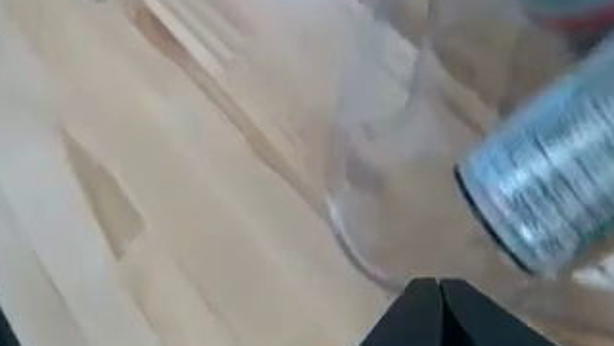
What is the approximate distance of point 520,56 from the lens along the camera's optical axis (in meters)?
0.28

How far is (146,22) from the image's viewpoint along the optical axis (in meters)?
0.42

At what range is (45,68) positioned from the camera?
476 mm

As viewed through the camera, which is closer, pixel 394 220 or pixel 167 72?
pixel 394 220

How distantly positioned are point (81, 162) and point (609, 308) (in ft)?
1.12

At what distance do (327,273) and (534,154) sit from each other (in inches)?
5.75

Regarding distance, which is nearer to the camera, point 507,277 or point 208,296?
point 507,277

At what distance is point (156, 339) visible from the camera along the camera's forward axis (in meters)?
0.37

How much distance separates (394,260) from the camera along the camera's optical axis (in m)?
0.29

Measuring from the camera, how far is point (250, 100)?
1.184 feet

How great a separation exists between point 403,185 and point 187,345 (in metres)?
0.16

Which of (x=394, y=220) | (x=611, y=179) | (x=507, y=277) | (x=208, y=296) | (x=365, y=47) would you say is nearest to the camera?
(x=611, y=179)

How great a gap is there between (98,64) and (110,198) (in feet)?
0.31

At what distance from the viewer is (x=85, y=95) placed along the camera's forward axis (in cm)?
44.4

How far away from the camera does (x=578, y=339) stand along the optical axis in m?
0.24

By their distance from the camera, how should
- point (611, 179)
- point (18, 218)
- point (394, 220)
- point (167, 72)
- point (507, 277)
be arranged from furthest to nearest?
point (18, 218) → point (167, 72) → point (394, 220) → point (507, 277) → point (611, 179)

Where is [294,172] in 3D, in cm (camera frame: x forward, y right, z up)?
(33.6, -0.5, 0.0)

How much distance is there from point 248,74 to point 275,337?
14.8 cm

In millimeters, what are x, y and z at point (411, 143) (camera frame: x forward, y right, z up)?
(299, 51, 14)

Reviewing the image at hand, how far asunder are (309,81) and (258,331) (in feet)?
0.44

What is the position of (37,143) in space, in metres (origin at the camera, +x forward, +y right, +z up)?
(0.466, -0.187, 0.020)

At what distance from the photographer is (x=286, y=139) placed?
34.2cm

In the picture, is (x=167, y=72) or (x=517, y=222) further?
(x=167, y=72)
